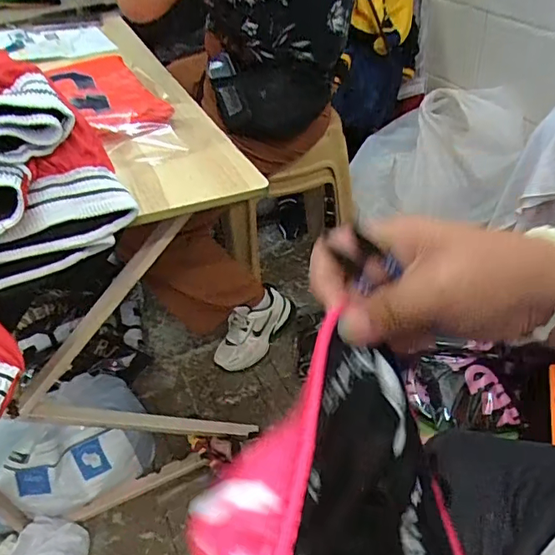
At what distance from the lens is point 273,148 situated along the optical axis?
0.99 m

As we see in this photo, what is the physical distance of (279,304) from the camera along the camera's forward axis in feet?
4.20

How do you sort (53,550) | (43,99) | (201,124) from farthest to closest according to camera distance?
(53,550) > (201,124) > (43,99)

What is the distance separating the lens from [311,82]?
0.92 metres

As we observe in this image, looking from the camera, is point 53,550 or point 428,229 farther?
point 53,550

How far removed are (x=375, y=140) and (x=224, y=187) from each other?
0.86m

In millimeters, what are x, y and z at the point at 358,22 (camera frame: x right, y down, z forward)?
(234, -732, 1439)

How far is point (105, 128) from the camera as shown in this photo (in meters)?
0.73

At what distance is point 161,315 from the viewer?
56.11 inches

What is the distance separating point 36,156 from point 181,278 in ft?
2.03

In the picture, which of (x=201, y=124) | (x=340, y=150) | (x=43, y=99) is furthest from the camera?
(x=340, y=150)

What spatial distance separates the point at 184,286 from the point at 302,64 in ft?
1.72

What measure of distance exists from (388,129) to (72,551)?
127.5cm

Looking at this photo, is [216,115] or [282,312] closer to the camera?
[216,115]

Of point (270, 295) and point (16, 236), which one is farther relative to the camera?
point (270, 295)

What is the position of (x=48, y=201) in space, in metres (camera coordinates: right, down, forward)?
(-0.228, -0.075, 0.499)

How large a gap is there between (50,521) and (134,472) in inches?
6.78

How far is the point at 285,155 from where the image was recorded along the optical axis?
1.01 m

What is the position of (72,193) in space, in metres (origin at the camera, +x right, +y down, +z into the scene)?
(-0.211, -0.087, 0.517)

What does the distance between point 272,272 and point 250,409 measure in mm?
452

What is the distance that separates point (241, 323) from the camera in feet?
4.03

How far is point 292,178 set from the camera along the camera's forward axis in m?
1.11

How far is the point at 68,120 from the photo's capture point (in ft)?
1.62
